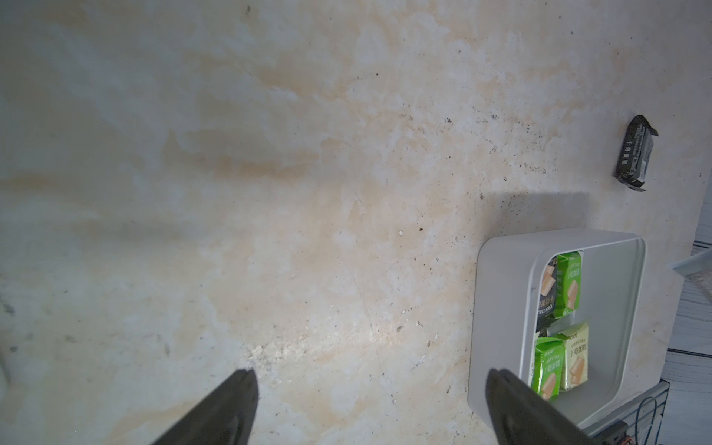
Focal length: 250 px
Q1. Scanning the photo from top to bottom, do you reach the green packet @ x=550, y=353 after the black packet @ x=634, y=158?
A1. Yes.

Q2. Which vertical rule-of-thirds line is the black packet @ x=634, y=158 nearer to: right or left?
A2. Right.

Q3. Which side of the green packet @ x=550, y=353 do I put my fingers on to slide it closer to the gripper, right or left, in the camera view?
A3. Right.

